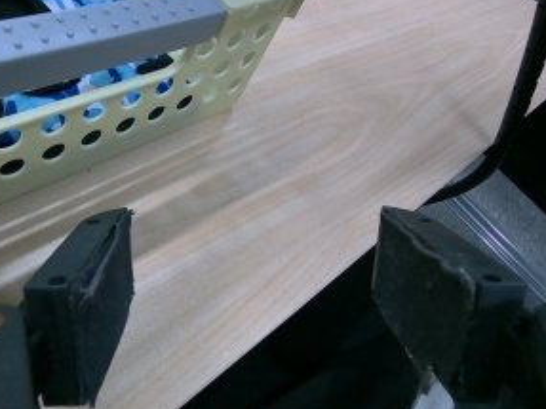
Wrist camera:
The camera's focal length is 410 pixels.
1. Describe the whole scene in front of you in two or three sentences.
A light wood-grain surface runs diagonally across the view, with a pale yellow perforated plastic basket holding blue patterned fabric at the upper left. A grey studded handle crosses the basket, and a curved black object hangs over the edge at the right. Your two dark, worn gripper fingers are open at the bottom left and lower right.
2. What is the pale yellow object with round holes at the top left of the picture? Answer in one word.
Basket
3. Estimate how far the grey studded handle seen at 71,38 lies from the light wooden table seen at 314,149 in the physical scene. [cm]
16 cm
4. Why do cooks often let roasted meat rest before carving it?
Resting helps the meat hold on to its juices when it is cut.
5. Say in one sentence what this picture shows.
Your open black gripper fingers are near a light wooden surface with a pale yellow plastic basket of blue patterned fabric on it.
